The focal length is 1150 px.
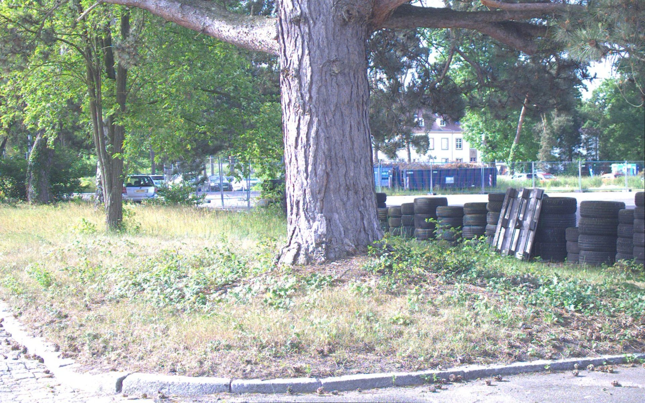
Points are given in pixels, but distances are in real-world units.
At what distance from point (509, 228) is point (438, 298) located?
8.75m

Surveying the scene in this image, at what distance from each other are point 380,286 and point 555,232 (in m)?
8.50

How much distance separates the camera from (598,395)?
757 cm

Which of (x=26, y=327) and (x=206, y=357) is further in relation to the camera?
(x=26, y=327)

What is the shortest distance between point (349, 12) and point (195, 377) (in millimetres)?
4894

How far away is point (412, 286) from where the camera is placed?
10287mm

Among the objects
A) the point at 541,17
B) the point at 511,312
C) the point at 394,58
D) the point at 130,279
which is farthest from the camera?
the point at 394,58

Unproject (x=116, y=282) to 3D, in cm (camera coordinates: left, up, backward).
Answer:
(241, -100, -1364)

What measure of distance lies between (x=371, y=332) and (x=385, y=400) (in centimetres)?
130

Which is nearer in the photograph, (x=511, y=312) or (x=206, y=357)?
(x=206, y=357)

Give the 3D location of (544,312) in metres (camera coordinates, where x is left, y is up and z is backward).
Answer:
(-1.83, -0.94, -9.42)

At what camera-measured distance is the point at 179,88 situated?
935 inches

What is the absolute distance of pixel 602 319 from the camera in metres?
9.45

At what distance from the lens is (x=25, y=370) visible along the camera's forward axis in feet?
29.4

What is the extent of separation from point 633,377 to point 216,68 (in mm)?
19289

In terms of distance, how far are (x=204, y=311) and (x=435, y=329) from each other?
7.15 feet

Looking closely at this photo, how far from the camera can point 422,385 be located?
312 inches

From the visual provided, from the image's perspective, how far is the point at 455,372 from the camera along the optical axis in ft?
26.7

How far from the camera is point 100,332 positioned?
949cm

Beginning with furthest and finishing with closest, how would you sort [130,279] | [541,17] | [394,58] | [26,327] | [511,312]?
[394,58] > [130,279] > [541,17] > [26,327] > [511,312]

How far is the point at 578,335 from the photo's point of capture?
29.7 feet

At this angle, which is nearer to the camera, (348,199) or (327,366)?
(327,366)

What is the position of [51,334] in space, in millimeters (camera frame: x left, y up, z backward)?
(2412, -1222, -10332)
